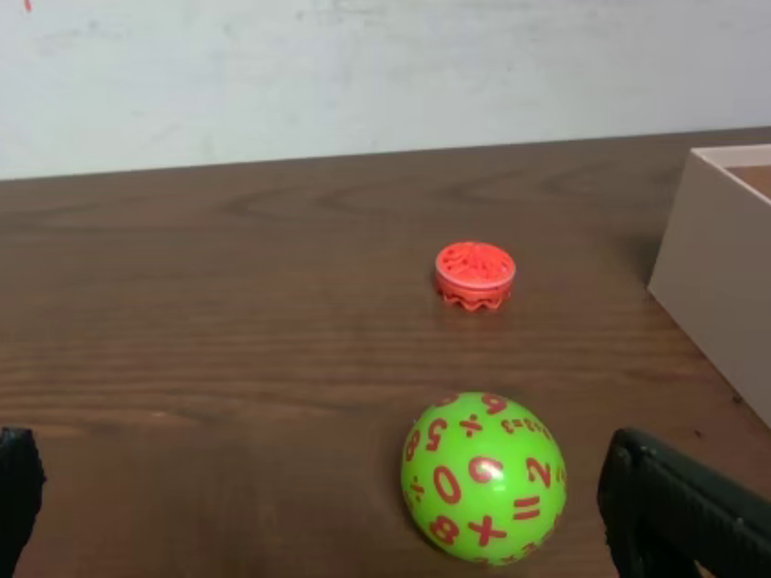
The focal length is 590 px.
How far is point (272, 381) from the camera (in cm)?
34.2
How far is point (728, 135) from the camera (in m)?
0.609
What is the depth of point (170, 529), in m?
0.265
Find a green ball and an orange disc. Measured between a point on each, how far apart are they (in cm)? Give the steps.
Green ball: at (482, 456), depth ~ 21.6 cm
Orange disc: at (474, 265), depth ~ 39.1 cm
Offset across the image ~ 8.0 cm
Depth offset = 39.1 - 21.6 = 17.5 cm
Distance = sqrt(offset across the image**2 + depth offset**2) = sqrt(8.0**2 + 17.5**2) = 19.2 cm
